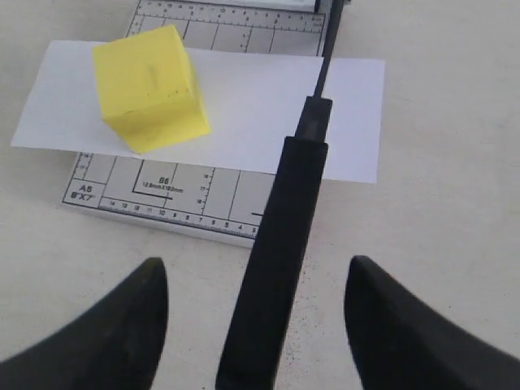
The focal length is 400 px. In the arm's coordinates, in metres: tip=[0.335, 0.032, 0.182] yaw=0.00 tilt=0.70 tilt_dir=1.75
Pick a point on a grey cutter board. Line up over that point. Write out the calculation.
Grey cutter board: at (123, 183)
Spot straight below the gripper: (289, 304)
Offset right in the picture ~ -0.123 m
Offset up in the picture ~ 0.086 m
Picture right, in the arm's axes = (cos(yaw), sin(yaw)) = (cos(0.00), sin(0.00)) = (1.000, 0.000)
Picture up, in the arm's axes = (-sin(yaw), cos(yaw)) = (0.000, 1.000)
Move = offset right * picture right + offset up * picture up = -0.123 * (1.000, 0.000) + 0.086 * (0.000, 1.000) = (-0.123, 0.086) m
Goal = tip + move = (0.335, 0.032) + (-0.123, 0.086) = (0.212, 0.118) m
Length of the move = sqrt((-0.123)**2 + 0.086**2) = 0.150 m
Lined up to begin with (within 0.02 m)? 0.150 >= 0.02, so no
